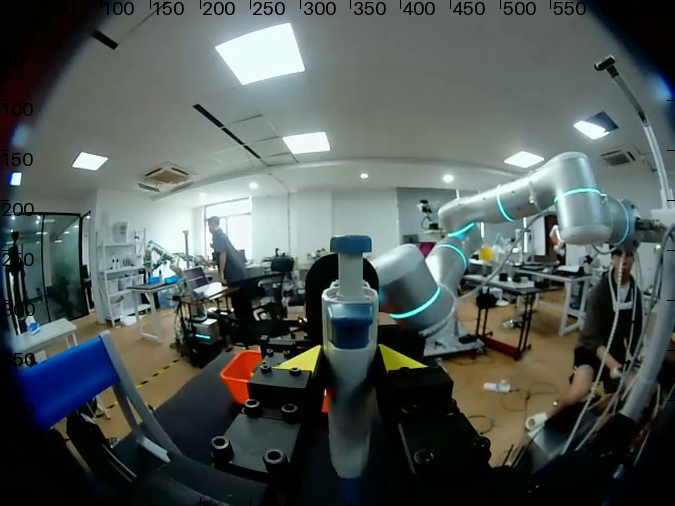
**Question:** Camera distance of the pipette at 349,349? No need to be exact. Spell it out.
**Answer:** Eleven centimetres.

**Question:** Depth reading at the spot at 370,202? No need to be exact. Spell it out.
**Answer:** Five hundred twenty-one centimetres.

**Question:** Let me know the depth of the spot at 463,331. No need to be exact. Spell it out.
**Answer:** Two hundred twenty-three centimetres.

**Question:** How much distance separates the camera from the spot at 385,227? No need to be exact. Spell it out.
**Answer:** Five hundred twenty-six centimetres.

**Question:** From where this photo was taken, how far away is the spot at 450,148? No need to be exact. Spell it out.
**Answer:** Three hundred centimetres.

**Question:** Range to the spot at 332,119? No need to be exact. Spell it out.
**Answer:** Two hundred twenty-nine centimetres.

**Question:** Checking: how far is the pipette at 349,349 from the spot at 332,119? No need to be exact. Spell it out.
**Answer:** Two hundred eighty-two centimetres.

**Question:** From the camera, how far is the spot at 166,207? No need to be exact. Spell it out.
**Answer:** Three hundred ninety-five centimetres.

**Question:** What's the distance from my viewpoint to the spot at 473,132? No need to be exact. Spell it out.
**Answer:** Two hundred thirty-five centimetres.

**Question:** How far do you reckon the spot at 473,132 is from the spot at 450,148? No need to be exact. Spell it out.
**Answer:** Sixty-five centimetres.

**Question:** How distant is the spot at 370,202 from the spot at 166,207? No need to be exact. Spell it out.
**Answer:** Five hundred nine centimetres.

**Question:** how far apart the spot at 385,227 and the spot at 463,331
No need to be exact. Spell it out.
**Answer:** Three hundred forty-seven centimetres.

